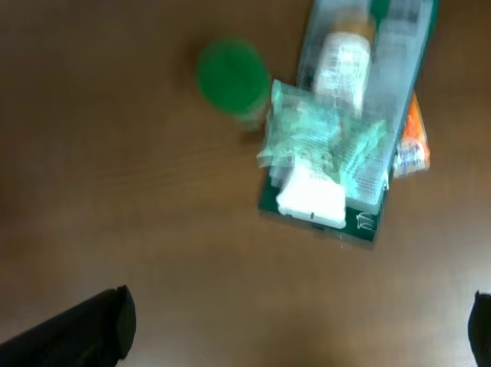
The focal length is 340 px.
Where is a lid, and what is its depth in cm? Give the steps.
Location: (231, 72)
Edges: (203, 92), (260, 62)
Size in the image = sqrt((260 - 203)^2 + (92 - 62)^2) = 64 px
True size ≈ 6.3 cm
Depth = focal length * true size / size in the image = 340 * 6.3 / 64 = 33.5 cm
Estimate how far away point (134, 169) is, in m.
0.428
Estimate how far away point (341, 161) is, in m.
0.311
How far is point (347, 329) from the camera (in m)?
0.394
